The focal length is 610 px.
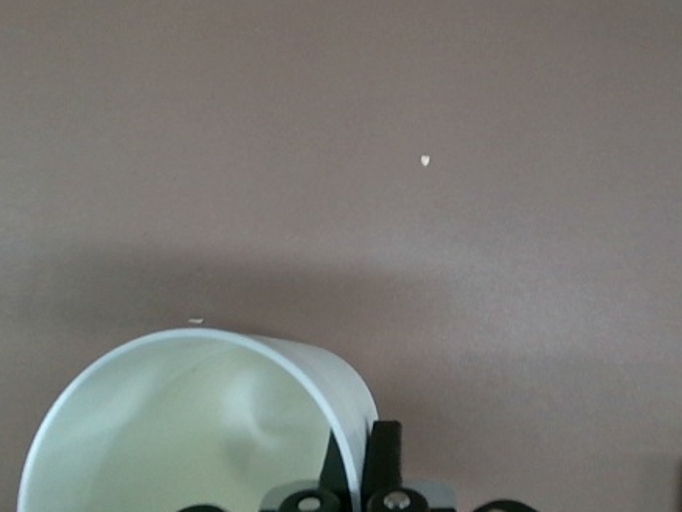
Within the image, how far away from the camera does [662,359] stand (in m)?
0.264

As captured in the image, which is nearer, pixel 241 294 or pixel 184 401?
pixel 184 401

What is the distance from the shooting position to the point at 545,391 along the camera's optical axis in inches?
10.51

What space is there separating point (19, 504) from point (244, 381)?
0.079 metres

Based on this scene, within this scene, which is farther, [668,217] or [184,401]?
[668,217]

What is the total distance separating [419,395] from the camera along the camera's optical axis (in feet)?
0.891

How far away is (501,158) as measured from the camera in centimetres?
27.5

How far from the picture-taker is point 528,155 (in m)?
0.274

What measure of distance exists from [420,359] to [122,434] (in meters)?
0.139

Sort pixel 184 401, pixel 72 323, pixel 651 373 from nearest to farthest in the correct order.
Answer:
pixel 184 401, pixel 651 373, pixel 72 323

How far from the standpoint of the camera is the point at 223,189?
28.5cm

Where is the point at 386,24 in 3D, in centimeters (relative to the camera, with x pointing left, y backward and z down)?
(-2.2, -28.4, -11.1)

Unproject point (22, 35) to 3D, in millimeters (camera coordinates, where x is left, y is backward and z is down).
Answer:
(149, -297, -105)

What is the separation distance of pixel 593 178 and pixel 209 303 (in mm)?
186

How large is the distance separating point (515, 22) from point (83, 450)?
249mm

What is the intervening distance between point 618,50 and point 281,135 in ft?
0.546

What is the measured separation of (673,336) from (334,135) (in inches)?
7.18

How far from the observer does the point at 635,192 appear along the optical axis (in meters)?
0.269

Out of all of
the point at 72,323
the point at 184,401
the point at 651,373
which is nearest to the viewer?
the point at 184,401

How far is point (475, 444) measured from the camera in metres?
0.268

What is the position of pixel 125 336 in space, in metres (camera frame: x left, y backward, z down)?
(0.096, -0.284, 0.036)

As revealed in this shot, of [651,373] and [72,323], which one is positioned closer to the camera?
[651,373]

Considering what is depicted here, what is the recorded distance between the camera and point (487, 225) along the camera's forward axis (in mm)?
274
